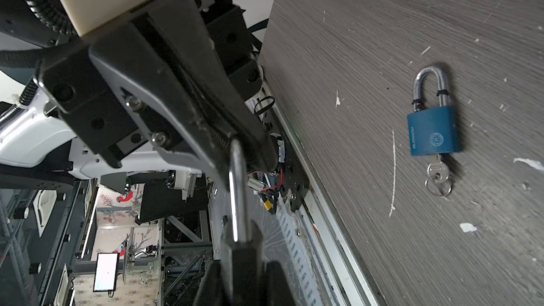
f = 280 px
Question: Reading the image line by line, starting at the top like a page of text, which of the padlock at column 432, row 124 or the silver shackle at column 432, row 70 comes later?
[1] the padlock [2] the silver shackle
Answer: [1] the padlock

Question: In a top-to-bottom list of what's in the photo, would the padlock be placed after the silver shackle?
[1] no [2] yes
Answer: [2] yes

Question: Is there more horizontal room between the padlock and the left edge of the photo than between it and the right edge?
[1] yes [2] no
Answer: [1] yes

